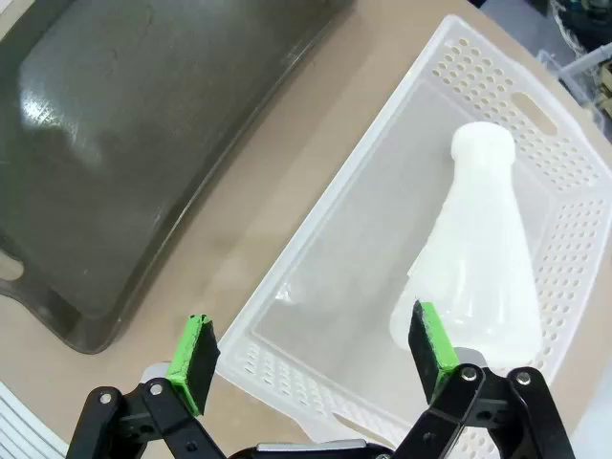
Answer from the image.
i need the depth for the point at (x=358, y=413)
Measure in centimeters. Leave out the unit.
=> 23.1
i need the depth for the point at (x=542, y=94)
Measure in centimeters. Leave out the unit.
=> 21.1
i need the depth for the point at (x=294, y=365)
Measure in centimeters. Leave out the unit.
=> 23.9
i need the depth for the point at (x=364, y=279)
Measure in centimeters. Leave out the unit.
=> 25.4
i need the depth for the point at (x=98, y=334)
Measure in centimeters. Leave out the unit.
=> 20.9
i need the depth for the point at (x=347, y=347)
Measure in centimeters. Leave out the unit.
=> 24.8
